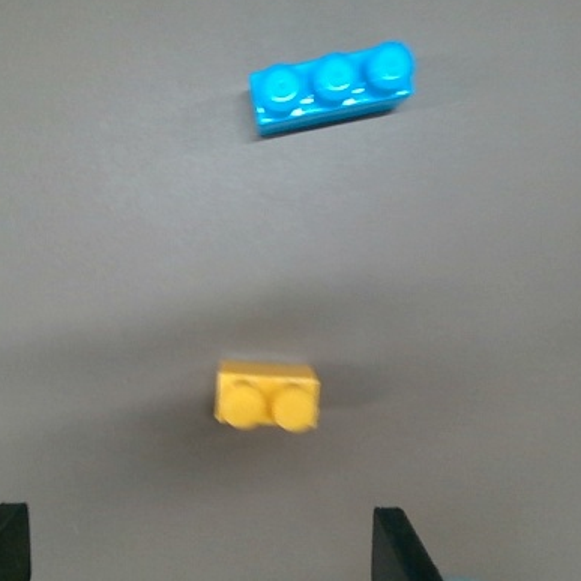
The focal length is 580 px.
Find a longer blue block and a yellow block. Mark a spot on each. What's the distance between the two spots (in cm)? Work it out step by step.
Longer blue block: at (341, 86), depth ≈ 32.9 cm
Yellow block: at (257, 394), depth ≈ 35.4 cm
Gap in the image plane ≈ 18.4 cm
Depth gap = 35.4 - 32.9 = 2.5 cm
Total distance = √(gap in the image plane² + depth gap²) = √(18.4² + 2.5²) = 18.6 cm
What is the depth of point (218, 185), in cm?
38.6
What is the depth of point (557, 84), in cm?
38.3
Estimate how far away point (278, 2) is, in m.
0.374
